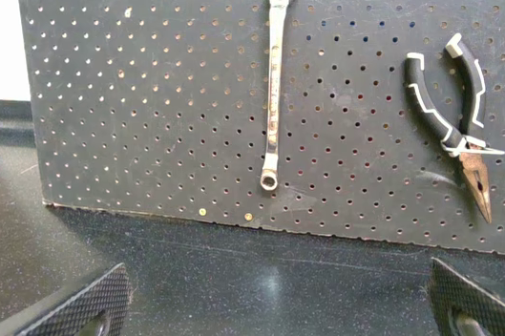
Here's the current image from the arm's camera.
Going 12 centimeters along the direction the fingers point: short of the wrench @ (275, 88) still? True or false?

true

